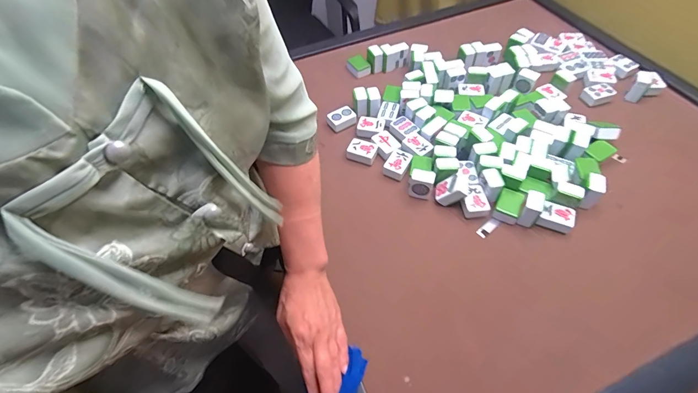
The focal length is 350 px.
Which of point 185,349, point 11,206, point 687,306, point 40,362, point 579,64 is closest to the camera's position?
point 11,206

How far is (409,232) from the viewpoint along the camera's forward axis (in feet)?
1.98

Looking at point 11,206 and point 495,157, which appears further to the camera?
point 495,157

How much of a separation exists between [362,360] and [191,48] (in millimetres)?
416

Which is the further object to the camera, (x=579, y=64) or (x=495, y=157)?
(x=579, y=64)

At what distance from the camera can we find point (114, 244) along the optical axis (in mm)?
200

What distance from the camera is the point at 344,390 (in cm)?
43.6

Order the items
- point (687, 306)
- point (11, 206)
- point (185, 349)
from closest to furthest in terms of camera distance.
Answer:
point (11, 206) → point (185, 349) → point (687, 306)

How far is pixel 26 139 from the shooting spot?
0.15m

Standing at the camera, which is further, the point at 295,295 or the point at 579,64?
the point at 579,64

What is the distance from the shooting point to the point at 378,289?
588 millimetres

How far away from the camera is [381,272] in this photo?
599 mm

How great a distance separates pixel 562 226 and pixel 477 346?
23.5 cm

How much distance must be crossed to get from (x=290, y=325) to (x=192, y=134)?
0.30 m

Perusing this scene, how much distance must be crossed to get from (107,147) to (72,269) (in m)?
0.06

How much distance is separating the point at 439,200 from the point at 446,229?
0.170ft

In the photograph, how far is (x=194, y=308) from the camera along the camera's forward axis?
252mm

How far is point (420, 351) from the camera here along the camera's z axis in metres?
0.54

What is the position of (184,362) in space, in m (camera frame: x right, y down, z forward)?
(-0.199, 0.201, 0.418)

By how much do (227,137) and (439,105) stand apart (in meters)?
0.56

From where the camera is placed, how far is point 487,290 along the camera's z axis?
55.4 cm

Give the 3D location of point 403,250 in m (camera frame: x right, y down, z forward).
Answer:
(0.094, 0.094, 0.602)

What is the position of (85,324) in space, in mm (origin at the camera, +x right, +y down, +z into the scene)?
(-147, 72, 194)
